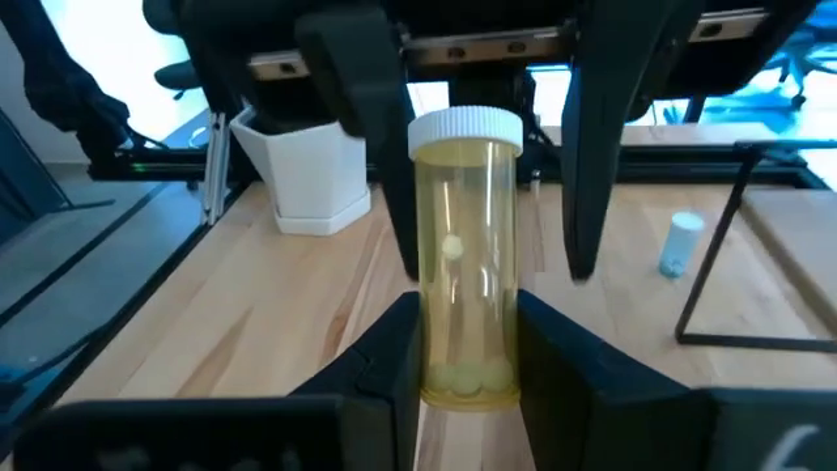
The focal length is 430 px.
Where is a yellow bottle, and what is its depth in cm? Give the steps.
Position in the image: (466, 138)
Opposite edges: (465, 106), (465, 410)
Apparent span = 410 − 106 = 304 px
Real span ≈ 6.4 cm
Distance = focal length × real span / apparent span = 430 × 6.4 / 304 = 9.1 cm
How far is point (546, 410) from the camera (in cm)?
7.6
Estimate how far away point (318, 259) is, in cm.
48.1
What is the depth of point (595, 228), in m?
0.118
